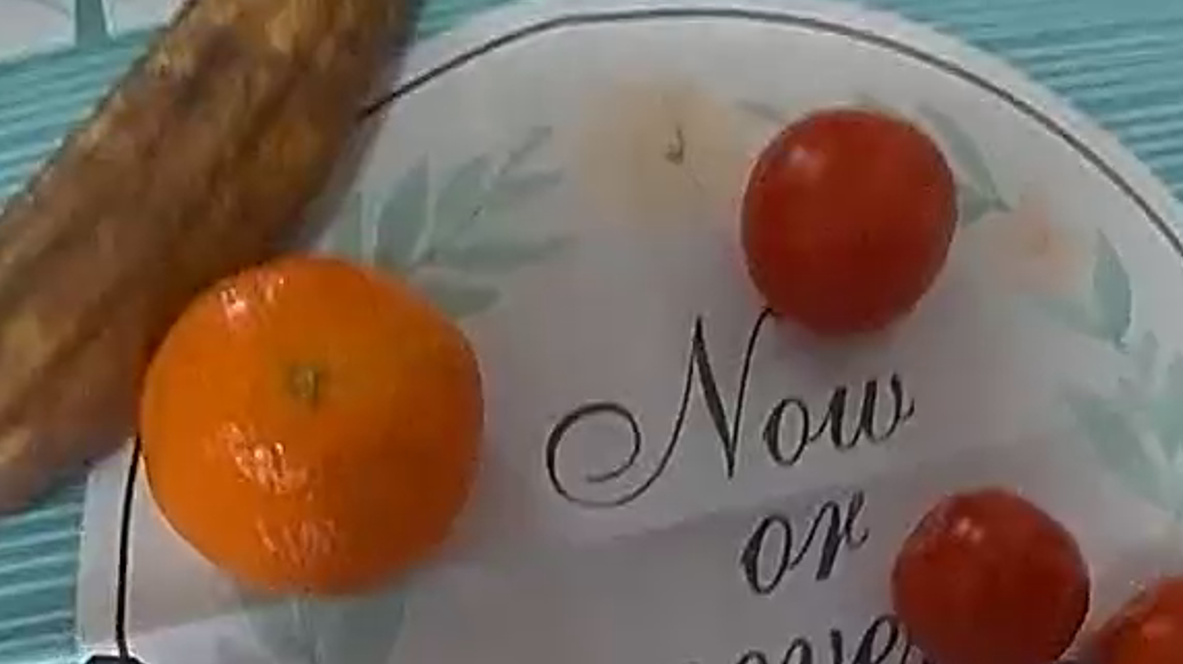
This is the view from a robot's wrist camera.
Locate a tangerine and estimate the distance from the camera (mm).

x=311, y=425, 154 millimetres

